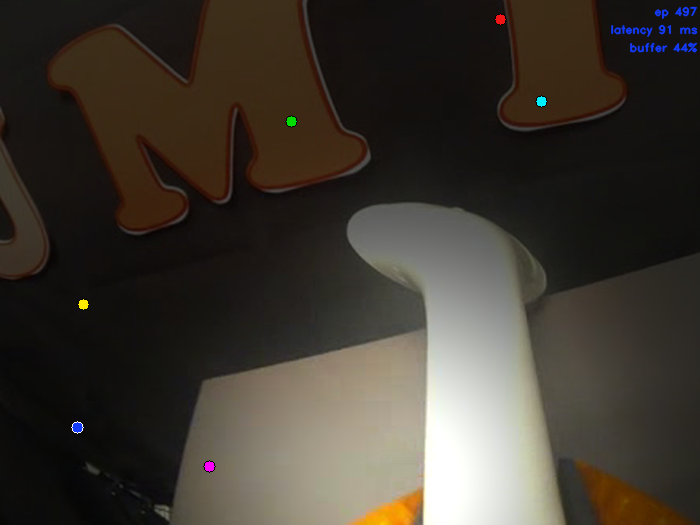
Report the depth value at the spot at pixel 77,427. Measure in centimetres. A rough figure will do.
95 centimetres
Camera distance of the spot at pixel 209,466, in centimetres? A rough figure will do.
28 centimetres
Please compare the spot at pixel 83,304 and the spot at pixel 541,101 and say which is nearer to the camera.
The spot at pixel 541,101
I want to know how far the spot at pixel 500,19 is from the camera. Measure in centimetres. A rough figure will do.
55 centimetres
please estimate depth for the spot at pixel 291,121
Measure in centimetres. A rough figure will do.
62 centimetres
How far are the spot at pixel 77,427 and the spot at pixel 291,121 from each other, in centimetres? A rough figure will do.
85 centimetres
